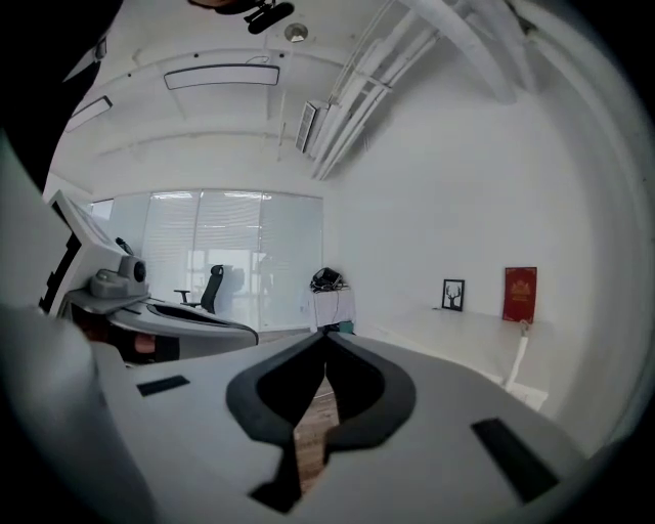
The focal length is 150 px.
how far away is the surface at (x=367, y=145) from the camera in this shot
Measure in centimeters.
It's roughly 181.5 cm from the lens.
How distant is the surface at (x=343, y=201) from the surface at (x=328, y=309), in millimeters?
It comes to 1775 mm.
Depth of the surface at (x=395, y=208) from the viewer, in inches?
Looks like 55.3 in.
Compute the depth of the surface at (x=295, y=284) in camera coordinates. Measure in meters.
It's about 2.512 m away.
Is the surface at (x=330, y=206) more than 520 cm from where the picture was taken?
no
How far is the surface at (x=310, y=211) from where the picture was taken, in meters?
2.704 m from the camera.
